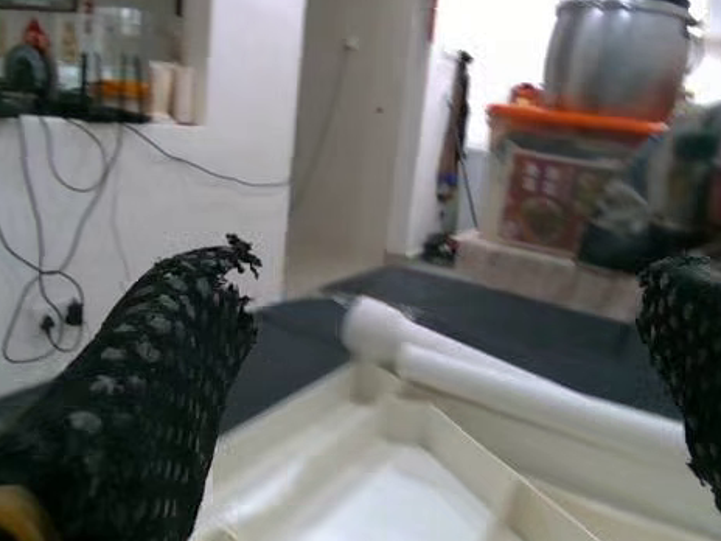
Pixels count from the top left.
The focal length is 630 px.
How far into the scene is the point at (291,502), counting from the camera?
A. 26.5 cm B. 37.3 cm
B.
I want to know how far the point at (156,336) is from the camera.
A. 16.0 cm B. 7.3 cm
B.
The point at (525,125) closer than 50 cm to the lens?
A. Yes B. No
B.
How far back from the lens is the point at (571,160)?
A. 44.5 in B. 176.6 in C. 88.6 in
A.
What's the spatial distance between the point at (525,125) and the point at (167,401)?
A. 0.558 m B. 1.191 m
B.
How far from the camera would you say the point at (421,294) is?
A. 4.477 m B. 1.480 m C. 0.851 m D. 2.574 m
C.
